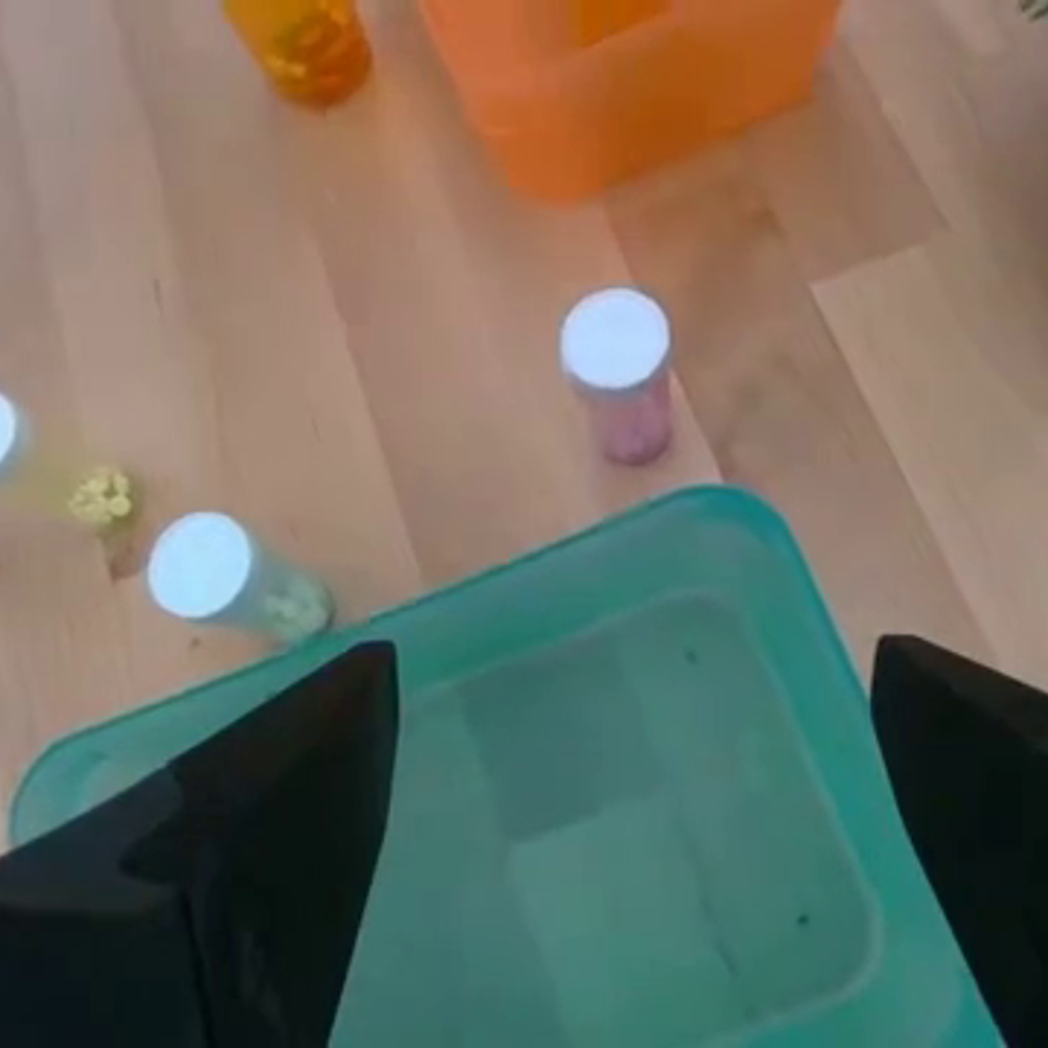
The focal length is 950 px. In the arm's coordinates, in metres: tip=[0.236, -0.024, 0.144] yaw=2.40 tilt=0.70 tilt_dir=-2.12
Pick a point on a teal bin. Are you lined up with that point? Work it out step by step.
Teal bin: at (641, 816)
Where the gripper would land, going straight down: (689, 774)
Gap right in the picture ≈ -0.013 m
Gap up in the picture ≈ -0.011 m
Picture right, in the arm's axes = (cos(yaw), sin(yaw)) = (cos(2.40), sin(2.40)) = (-0.737, 0.675)
Picture up, in the arm's axes = (-sin(yaw), cos(yaw)) = (-0.675, -0.737)
Move = gap right × picture right + gap up × picture up = -0.013 × (-0.737, 0.675) + (-0.011) × (-0.675, -0.737) = (0.017, -0.001) m
New position = tip + move = (0.236, -0.024) + (0.017, -0.001) = (0.253, -0.025) m
Distance to move = √(0.017² + (-0.001)²) = 0.017 m
Lined up (within 0.02 m)? 0.017 < 0.02, so yes
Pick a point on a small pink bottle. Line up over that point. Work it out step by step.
Small pink bottle: at (618, 368)
Where the gripper would land, going straight down: (689, 774)
Gap right in the picture ≈ -0.010 m
Gap up in the picture ≈ 0.090 m
Picture right, in the arm's axes = (cos(yaw), sin(yaw)) = (cos(2.40), sin(2.40)) = (-0.737, 0.675)
Picture up, in the arm's axes = (-sin(yaw), cos(yaw)) = (-0.675, -0.737)
Move = gap right × picture right + gap up × picture up = -0.010 × (-0.737, 0.675) + 0.090 × (-0.675, -0.737) = (-0.053, -0.073) m
New position = tip + move = (0.236, -0.024) + (-0.053, -0.073) = (0.183, -0.097) m
Distance to move = √((-0.053)² + (-0.073)²) = 0.090 m
Lined up already (within 0.02 m)? 0.090 ≥ 0.02, so no
